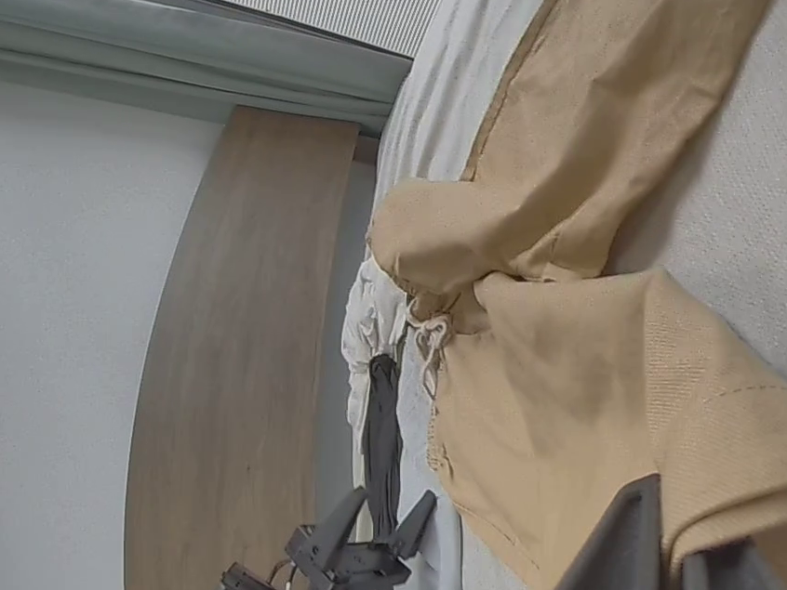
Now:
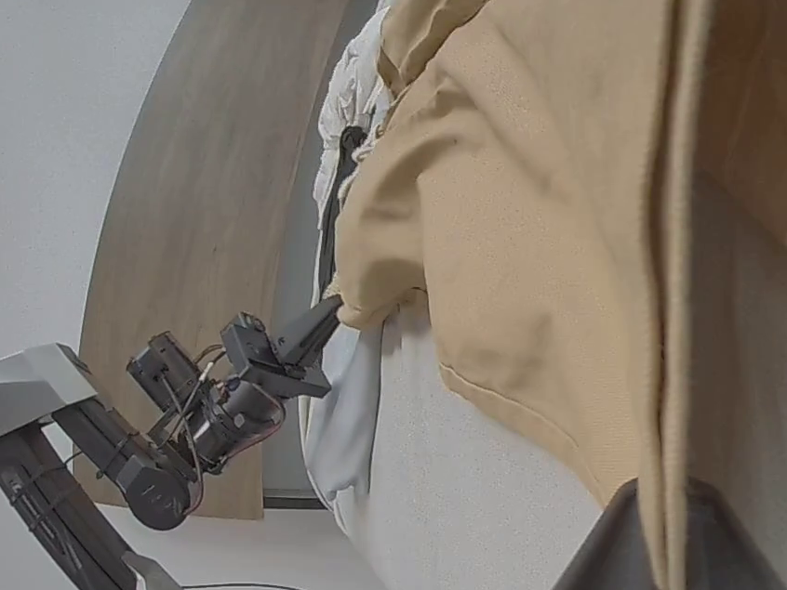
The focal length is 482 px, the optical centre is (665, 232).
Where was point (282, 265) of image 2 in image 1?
[319, 476]
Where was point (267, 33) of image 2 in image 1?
[269, 241]
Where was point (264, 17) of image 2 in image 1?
[264, 224]
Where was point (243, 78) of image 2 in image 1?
[251, 289]
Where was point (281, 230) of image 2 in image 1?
[313, 441]
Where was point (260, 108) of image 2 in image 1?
[272, 318]
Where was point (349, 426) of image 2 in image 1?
out of view
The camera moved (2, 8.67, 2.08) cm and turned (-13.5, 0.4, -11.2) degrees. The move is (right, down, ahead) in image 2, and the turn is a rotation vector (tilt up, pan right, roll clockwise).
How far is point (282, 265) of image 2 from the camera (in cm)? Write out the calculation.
Match in image 1: (319, 476)
Lens distortion: too large to triangulate
Depth by eye ≈ 82.1 cm
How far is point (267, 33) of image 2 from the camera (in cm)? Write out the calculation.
Match in image 1: (269, 241)
Lens distortion: too large to triangulate
Depth by eye ≈ 89.8 cm
